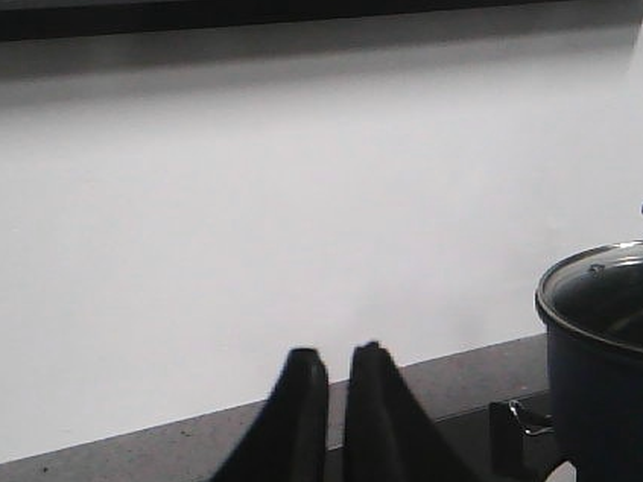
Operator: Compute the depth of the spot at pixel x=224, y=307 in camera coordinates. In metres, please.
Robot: I'd estimate 0.601m.
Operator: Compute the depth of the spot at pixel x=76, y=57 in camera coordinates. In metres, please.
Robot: I'd estimate 0.514m.
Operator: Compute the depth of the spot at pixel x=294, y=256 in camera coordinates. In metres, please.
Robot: I'd estimate 0.609m.
